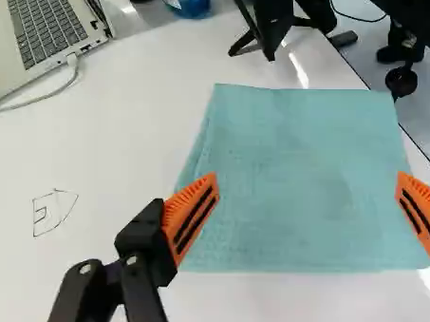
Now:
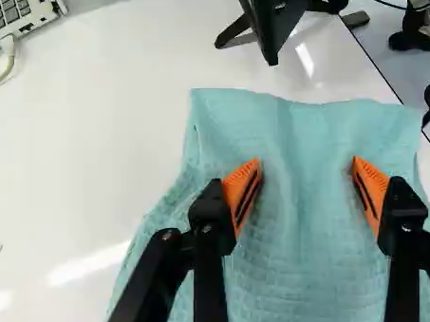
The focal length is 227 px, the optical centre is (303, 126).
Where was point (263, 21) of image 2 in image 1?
[262, 28]
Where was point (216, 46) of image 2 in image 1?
[229, 54]
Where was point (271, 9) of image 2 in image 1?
[267, 22]
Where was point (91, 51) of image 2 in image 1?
[138, 63]
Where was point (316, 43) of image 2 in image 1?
[302, 50]
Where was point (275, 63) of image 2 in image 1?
[273, 59]
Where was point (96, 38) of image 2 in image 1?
[140, 53]
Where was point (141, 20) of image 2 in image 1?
[173, 40]
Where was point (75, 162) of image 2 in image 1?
[133, 136]
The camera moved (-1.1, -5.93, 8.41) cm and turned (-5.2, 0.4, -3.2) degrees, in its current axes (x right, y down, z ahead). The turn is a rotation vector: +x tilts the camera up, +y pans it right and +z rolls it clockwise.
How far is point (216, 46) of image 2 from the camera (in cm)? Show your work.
Match in image 1: (229, 54)
Lens distortion: small
Corrected for the turn = (229, 54) rotated by (5.2, -0.4, 3.2) degrees = (230, 26)
Disparity in y = 26 − 46 = -20 px
Pixels from centre = 26 − 126 = -100 px
Depth = (focal length × move down − pixels from centre × move ahead) ÷ disparity = (227 × (-5.93) − (-100) × 8.41) ÷ (-20) = (-1346.11 − (-841)) ÷ (-20) = -505.11 ÷ (-20) = 25.3 cm
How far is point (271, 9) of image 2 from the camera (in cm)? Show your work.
Match in image 1: (267, 22)
Lens distortion: small
Corrected for the turn = (267, 22) rotated by (5.2, -0.4, 3.2) degrees = (270, -6)
Disparity in y = -6 − 9 = -15 px
Pixels from centre = -6 − 126 = -132 px
Depth = (focal length × move down − pixels from centre × move ahead) ÷ disparity = (227 × (-5.93) − (-132) × 8.41) ÷ (-15) = (-1346.11 − (-1110.12)) ÷ (-15) = -235.99 ÷ (-15) = 15.7 cm
